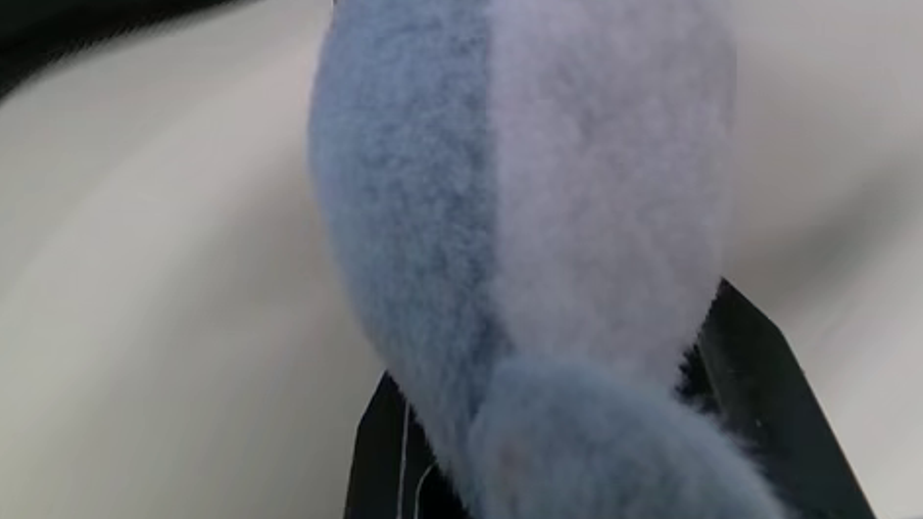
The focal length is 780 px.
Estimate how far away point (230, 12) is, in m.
0.118
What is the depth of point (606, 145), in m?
0.061
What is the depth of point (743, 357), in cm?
6.5
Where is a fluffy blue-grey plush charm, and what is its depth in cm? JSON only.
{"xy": [522, 106], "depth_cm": 5.8}
